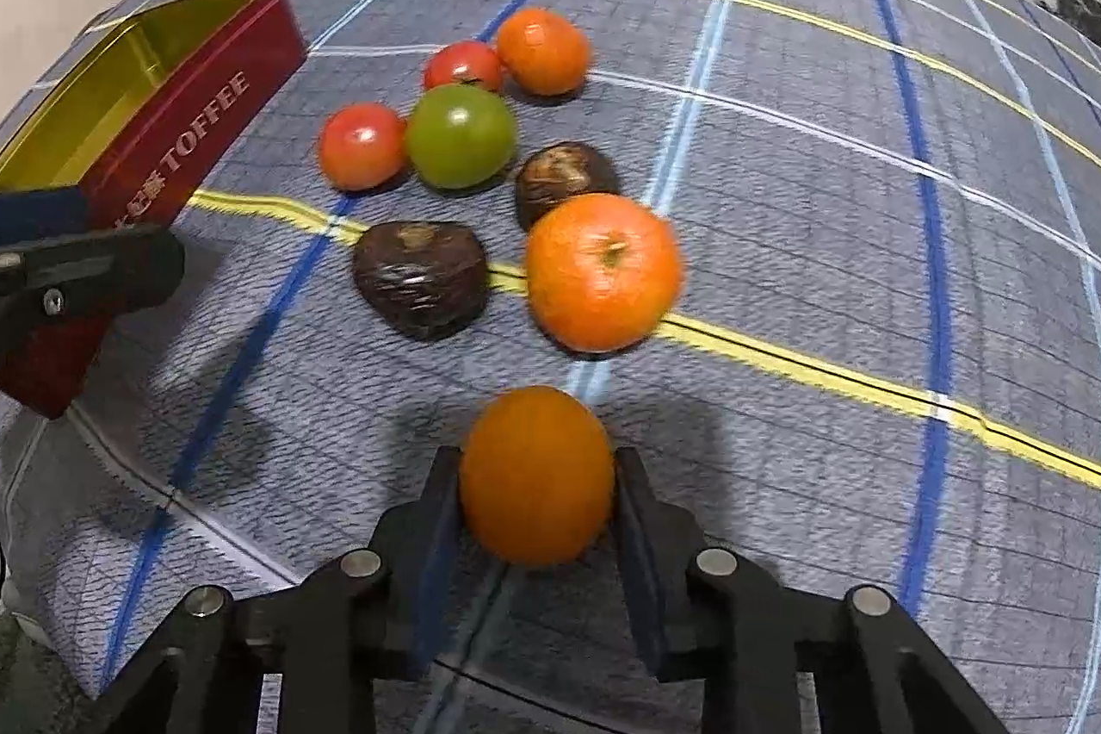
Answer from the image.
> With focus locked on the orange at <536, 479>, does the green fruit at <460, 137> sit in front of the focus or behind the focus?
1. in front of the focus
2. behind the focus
2
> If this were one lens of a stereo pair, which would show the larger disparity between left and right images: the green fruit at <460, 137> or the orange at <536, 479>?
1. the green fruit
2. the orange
2
